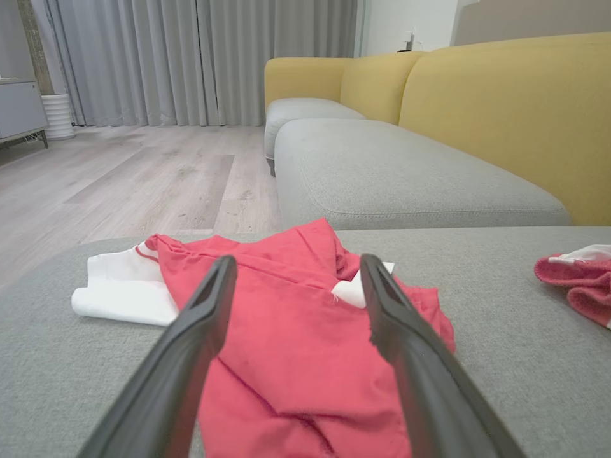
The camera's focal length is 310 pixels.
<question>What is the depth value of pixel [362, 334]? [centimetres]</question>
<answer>19.7</answer>
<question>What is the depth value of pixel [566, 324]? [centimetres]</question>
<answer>24.3</answer>
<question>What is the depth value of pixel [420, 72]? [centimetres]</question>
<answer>139.1</answer>
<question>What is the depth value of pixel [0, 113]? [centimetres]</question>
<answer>186.2</answer>
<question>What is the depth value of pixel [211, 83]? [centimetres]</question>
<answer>327.8</answer>
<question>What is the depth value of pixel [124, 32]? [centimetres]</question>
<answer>296.3</answer>
